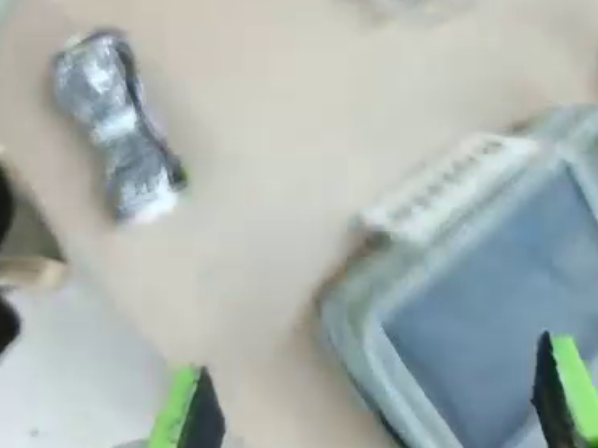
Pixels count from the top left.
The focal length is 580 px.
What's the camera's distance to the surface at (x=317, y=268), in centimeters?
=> Looks like 38.5 cm.
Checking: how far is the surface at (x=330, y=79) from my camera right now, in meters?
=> 0.391 m, roughly.
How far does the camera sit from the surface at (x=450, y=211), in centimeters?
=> Close to 33.3 cm.
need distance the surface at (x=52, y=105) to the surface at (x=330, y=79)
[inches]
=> Roughly 7.3 in in a straight line.
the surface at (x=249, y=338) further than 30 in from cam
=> Nope
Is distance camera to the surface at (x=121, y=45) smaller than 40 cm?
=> Yep
